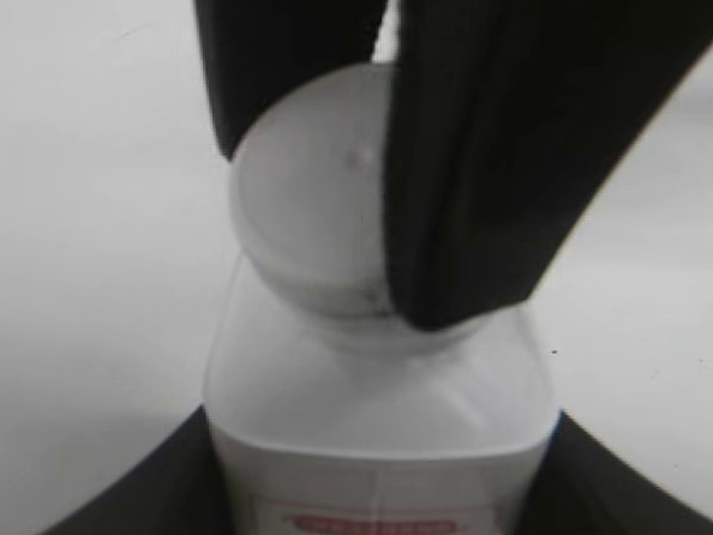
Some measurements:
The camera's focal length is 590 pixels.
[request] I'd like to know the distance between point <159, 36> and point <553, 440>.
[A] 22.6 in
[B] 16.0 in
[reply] B
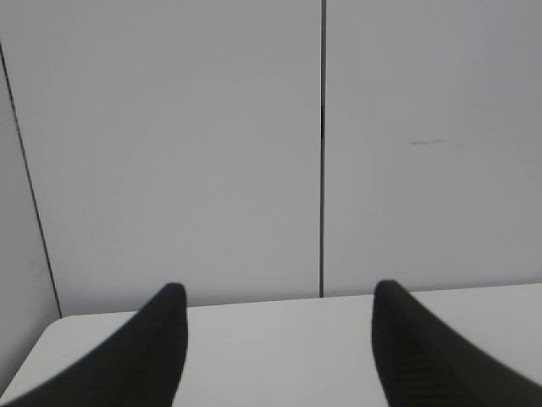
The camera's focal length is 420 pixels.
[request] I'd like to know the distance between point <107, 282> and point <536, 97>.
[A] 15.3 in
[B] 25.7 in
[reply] B
